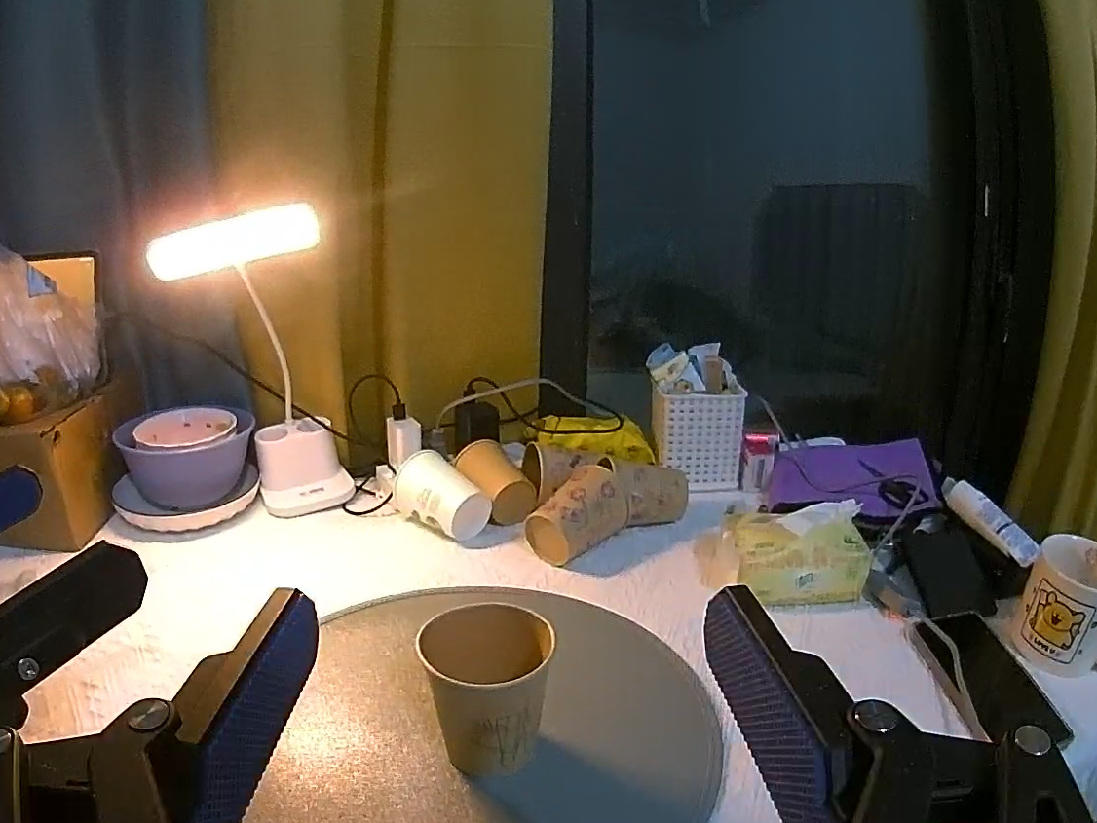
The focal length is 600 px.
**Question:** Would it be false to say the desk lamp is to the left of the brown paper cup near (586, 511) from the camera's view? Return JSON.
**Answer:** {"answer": "no"}

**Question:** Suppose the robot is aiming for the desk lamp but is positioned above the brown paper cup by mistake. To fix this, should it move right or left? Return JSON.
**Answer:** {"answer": "left"}

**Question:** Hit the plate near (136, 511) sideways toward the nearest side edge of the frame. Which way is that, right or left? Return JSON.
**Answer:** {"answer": "left"}

